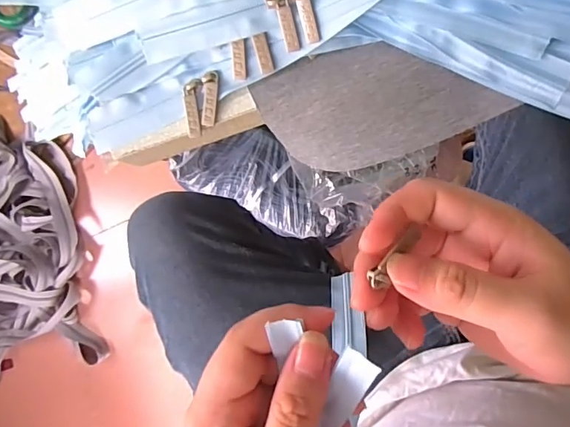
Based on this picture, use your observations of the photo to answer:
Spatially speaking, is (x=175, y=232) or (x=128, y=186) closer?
(x=175, y=232)

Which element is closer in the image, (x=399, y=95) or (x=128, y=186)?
(x=399, y=95)

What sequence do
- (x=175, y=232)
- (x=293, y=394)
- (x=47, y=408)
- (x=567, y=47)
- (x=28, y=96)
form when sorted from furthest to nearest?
(x=47, y=408) > (x=28, y=96) > (x=175, y=232) > (x=567, y=47) > (x=293, y=394)

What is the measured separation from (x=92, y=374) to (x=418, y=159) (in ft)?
2.922

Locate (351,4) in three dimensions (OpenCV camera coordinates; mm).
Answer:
(43, -134, 276)

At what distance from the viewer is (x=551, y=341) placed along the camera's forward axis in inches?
7.45

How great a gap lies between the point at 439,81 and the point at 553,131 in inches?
8.87

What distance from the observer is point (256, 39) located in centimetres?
30.0

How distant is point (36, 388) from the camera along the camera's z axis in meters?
1.139

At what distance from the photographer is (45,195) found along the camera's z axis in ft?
3.755

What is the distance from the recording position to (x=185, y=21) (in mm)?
299

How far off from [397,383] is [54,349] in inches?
38.21

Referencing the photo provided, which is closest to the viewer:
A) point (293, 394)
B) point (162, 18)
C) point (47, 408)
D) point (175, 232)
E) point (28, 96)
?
point (293, 394)

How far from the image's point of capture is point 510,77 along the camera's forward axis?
272 millimetres

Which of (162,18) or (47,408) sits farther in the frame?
(47,408)

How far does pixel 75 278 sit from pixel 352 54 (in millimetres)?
1023

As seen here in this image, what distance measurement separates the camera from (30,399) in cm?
114.9

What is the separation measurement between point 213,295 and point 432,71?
12.98 inches

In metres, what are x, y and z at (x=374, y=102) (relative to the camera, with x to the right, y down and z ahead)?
(0.064, -0.080, 0.309)

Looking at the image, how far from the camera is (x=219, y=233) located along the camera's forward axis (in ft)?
1.749

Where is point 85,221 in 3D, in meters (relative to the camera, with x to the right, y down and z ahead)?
(-0.483, 0.012, 1.168)

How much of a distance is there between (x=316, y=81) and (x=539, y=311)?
7.94 inches

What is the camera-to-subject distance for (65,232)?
3.692 ft
